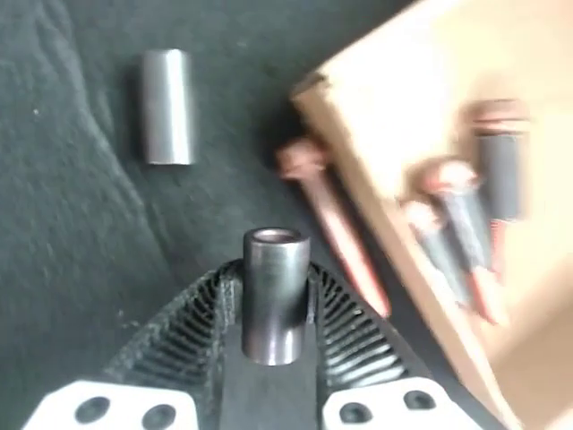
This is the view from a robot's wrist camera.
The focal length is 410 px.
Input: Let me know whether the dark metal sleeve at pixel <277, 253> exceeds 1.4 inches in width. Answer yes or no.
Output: No.
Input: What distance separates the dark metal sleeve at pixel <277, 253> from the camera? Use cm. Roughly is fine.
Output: 12 centimetres or so.
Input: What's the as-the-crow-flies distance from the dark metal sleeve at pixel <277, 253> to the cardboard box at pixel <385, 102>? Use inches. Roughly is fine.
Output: Somewhere around 4 inches.
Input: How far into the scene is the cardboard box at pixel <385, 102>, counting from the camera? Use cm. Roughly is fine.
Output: I'd say 19 centimetres.
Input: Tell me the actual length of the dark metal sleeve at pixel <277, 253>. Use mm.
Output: About 41 millimetres, I think.
